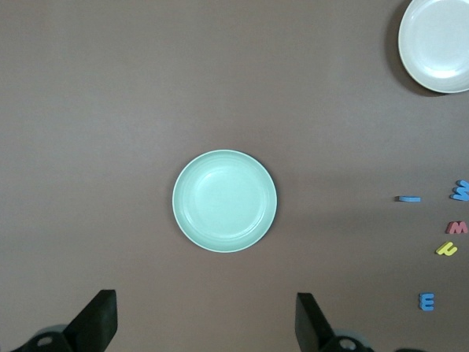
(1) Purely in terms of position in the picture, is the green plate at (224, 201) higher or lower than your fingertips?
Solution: higher
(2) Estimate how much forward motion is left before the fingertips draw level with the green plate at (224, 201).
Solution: 0.445 metres
